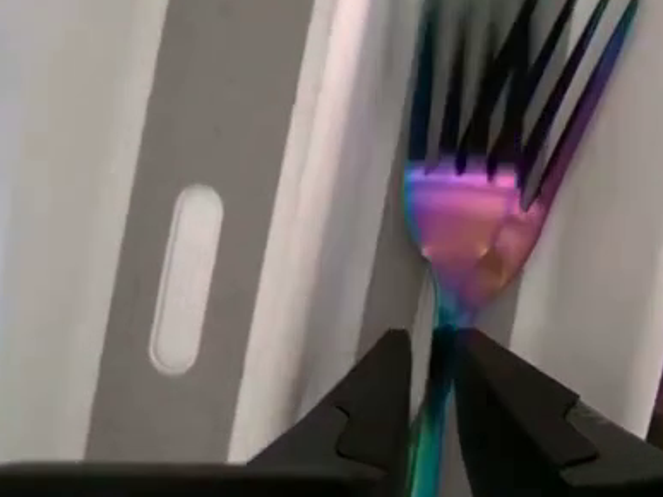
Compute the lateral displacement of the fork at 506,165 from the center of the fingertips. Measure in centimeters.
Right: 1.3 centimeters
By how much should the gripper move forward to bring its tips level with the fork at 506,165? Measure in centimeters.
0.5 centimeters
Report the fork at 506,165's offset above or below the gripper's aim line in the end effector's frame. Measure in centimeters.
Up: 3.5 centimeters
